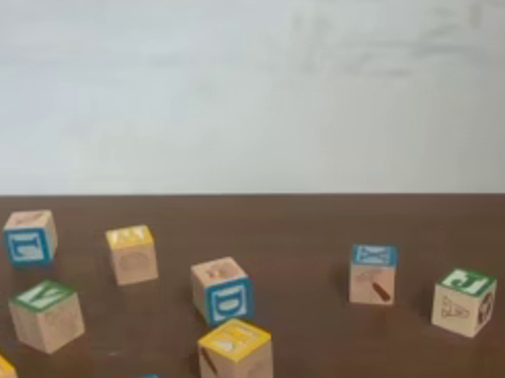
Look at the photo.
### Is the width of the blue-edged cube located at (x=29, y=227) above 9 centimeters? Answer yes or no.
no

